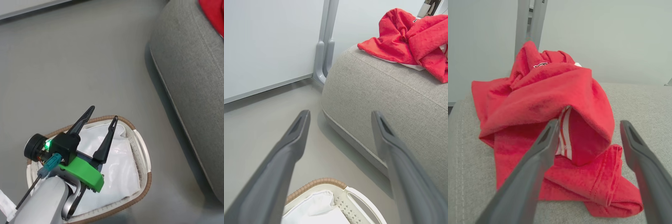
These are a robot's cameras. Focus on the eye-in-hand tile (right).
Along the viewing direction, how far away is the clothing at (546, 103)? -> That's 5.3 inches.
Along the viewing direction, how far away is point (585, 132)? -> That's 6.1 inches.
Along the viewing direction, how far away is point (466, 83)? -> That's 22.9 inches.
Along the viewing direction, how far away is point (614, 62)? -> That's 28.2 inches.
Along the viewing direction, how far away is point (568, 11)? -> That's 20.0 inches.
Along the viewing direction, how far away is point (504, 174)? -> That's 6.4 inches.
